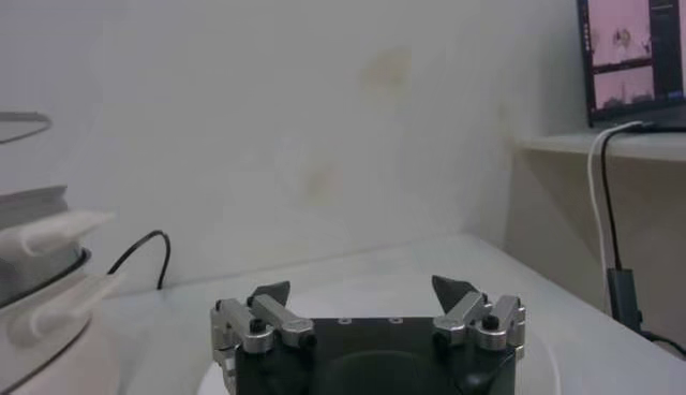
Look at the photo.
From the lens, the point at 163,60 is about 0.571 metres away.
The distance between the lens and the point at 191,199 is 0.617 metres.
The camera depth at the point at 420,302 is 0.441 metres.
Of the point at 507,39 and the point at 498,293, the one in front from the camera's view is the point at 498,293.
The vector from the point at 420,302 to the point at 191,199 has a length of 0.425 metres.
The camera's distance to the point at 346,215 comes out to 0.652 metres.
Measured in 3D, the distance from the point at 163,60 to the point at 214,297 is 0.393 metres.
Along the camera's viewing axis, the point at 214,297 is 0.565 metres out.
